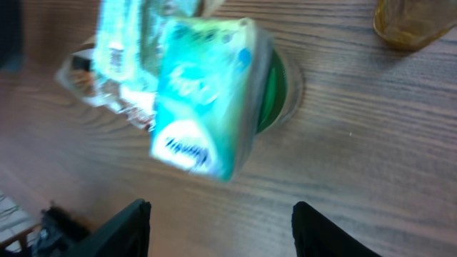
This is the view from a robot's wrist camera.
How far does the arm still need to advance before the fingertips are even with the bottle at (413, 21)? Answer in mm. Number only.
63
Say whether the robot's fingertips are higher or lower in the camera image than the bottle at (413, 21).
Lower.
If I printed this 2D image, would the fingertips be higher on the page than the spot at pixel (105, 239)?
Yes.
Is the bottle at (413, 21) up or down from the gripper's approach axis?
up
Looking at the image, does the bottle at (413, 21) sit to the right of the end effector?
Yes.
